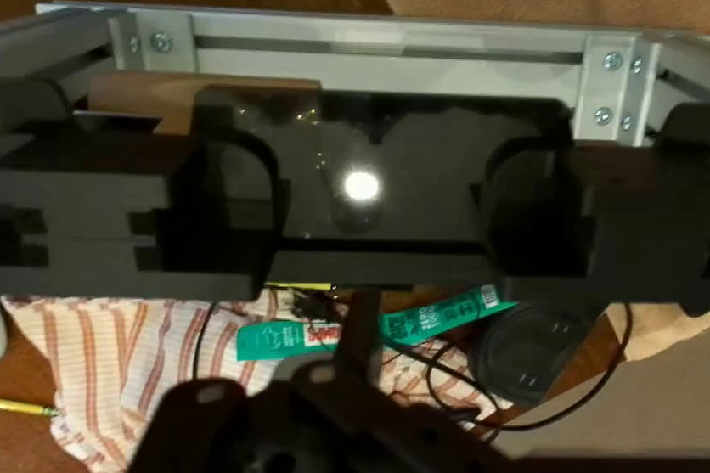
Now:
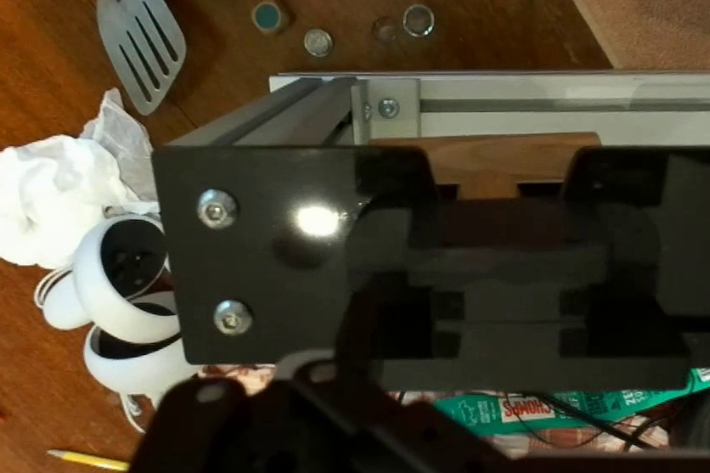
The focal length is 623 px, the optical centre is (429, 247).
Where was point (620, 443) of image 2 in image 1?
[421, 366]
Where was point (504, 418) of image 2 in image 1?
[307, 342]
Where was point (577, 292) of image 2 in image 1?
[141, 210]
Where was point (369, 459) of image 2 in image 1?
on the gripper
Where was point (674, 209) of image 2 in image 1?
[293, 144]
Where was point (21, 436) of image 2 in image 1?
out of view
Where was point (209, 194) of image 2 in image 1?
out of view
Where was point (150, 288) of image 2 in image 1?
out of view
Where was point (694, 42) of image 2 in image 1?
out of view
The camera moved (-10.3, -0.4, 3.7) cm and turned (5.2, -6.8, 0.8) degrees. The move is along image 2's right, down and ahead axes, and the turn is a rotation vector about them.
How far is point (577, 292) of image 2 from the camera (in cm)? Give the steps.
Match in image 1: (141, 210)
Lens distortion: small
With the camera's turn undone = (141, 210) rotated by (-5.2, 6.8, -0.8) degrees = (227, 270)
Disparity in x = 227 - 577 = -350 px
Pixels from centre = 227 - 429 = -202 px
Depth = (focal length * move right - pixels from centre * move ahead) / disparity = (623 * (-10.3) - (-202) * 3.7) / (-350) = (-6416.9 - (-747.4)) / (-350) = -5669.5 / (-350) = 16.2 cm
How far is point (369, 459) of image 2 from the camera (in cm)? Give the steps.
Match in image 1: it moves with the camera, so can't triangulate
Depth by eye: about 9.3 cm
